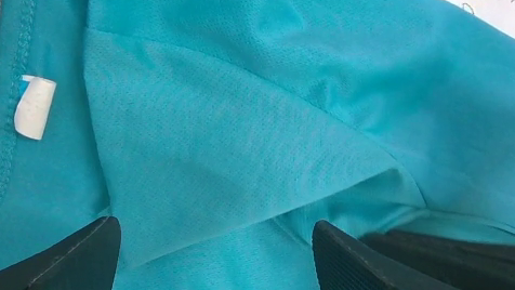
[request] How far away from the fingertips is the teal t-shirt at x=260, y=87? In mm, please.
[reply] Approximately 73mm
